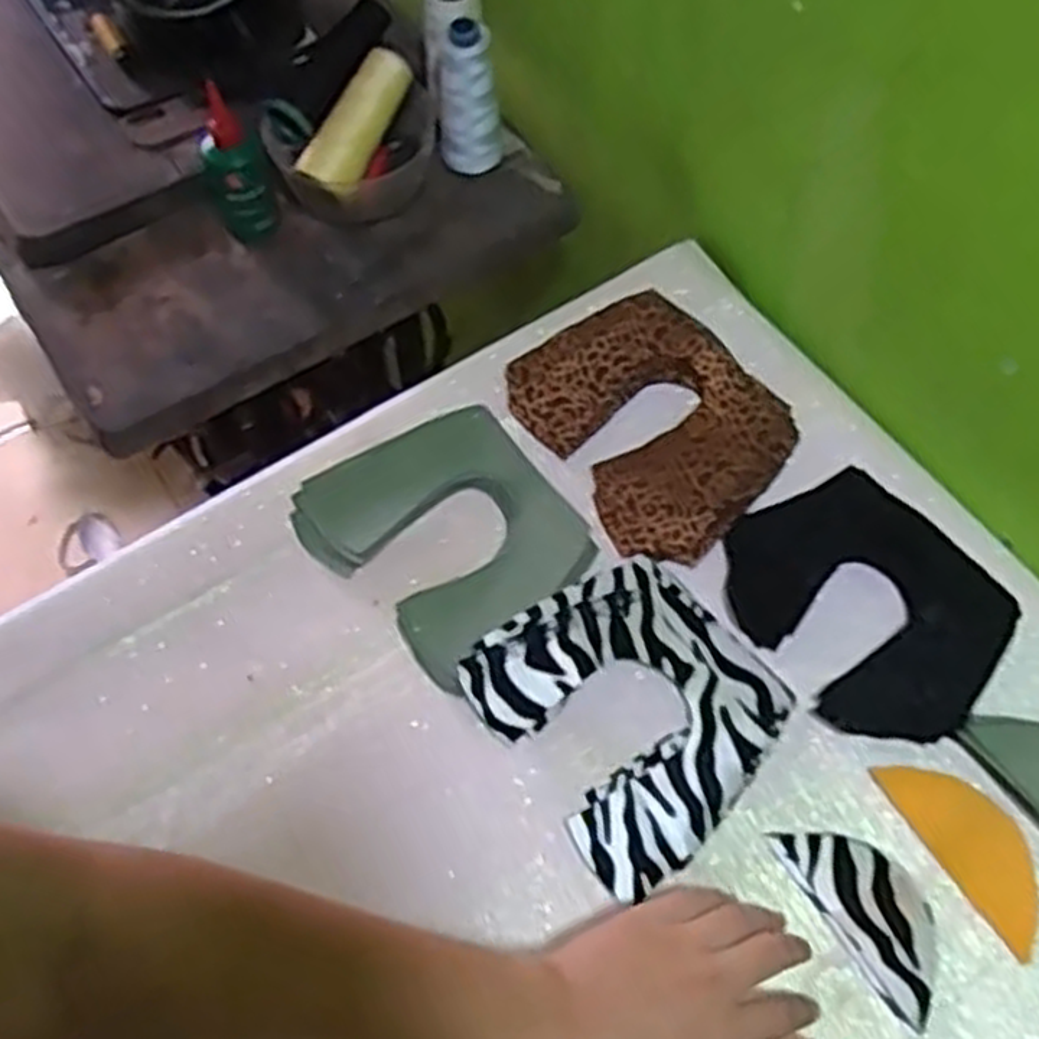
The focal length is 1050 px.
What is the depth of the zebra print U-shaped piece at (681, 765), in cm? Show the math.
Endpoints: (504, 622), (686, 867)
Actual span: about 17.1 cm
Apparent span = sqrt((686 - 504)^2 + (867 - 622)^2) = 305 px
Distance = focal length * actual span / apparent span = 1050 * 17.1 / 305 = 58.9 cm
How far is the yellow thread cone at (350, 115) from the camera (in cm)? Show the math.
Endpoints: (401, 56), (320, 185)
Actual span: about 11.1 cm
Apparent span = sqrt((401 - 320)^2 + (185 - 56)^2) = 152 px
Distance = focal length * actual span / apparent span = 1050 * 11.1 / 152 = 76.7 cm
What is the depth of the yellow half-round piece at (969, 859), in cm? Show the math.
Endpoints: (875, 766), (1030, 961)
Actual span: about 13.2 cm
Apparent span = sqrt((1030 - 875)^2 + (961 - 766)^2) = 249 px
Distance = focal length * actual span / apparent span = 1050 * 13.2 / 249 = 55.7 cm
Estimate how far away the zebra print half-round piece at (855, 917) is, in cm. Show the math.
Endpoints: (774, 831), (920, 1034)
Actual span: about 12.9 cm
Apparent span = sqrt((920 - 774)^2 + (1034 - 831)^2) = 250 px
Distance = focal length * actual span / apparent span = 1050 * 12.9 / 250 = 54.2 cm
